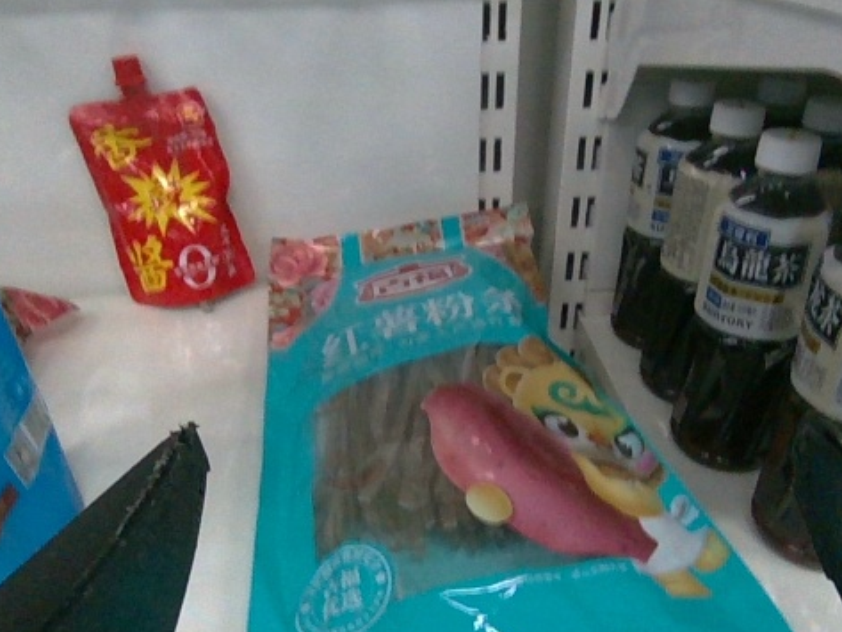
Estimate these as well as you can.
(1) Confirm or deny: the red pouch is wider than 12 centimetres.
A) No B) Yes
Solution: A)
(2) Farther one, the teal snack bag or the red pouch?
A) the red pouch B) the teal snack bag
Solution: A)
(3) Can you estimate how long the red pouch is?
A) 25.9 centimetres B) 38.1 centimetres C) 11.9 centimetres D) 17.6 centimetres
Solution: D)
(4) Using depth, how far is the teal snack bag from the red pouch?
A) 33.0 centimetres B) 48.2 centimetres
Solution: A)
